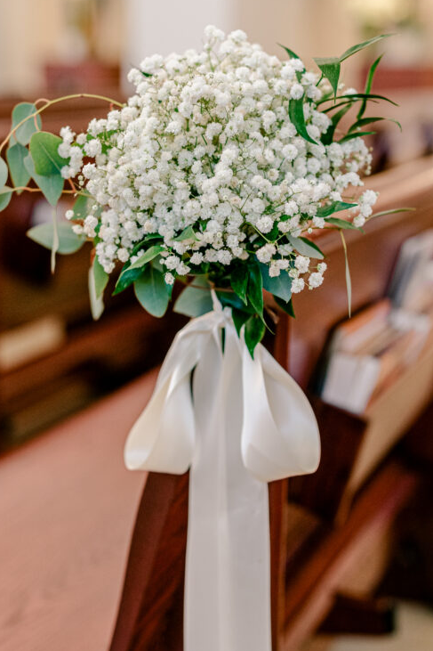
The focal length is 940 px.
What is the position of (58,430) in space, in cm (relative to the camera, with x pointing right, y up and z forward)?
(-32, -21, 188)

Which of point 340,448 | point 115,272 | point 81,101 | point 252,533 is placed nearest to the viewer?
point 252,533

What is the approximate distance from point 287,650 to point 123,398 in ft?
2.67

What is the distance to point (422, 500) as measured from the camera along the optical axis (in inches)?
84.2

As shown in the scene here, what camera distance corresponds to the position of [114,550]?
4.75ft

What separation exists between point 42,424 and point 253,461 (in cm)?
217

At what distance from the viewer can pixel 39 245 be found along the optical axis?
256 centimetres

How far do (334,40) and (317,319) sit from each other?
649 centimetres

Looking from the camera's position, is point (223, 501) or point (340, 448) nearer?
point (223, 501)

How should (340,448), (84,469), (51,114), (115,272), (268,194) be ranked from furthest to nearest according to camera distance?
(51,114) > (115,272) > (84,469) > (340,448) > (268,194)

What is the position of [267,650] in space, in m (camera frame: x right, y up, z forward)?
(0.06, -0.37, 1.07)

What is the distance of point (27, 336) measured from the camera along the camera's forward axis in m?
4.52

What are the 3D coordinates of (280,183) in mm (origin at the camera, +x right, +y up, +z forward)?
(61, 136, 907)

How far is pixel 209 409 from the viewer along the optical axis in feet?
3.31

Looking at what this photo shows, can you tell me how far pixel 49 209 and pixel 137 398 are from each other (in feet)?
2.57

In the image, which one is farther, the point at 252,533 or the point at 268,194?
the point at 252,533

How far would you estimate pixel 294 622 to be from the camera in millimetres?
1469

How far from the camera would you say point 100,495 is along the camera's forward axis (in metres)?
1.60

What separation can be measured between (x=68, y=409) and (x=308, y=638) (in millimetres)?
1598

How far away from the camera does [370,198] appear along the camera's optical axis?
91cm

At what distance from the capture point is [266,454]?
942 millimetres

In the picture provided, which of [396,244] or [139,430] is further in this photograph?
[396,244]

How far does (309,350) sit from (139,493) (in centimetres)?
53
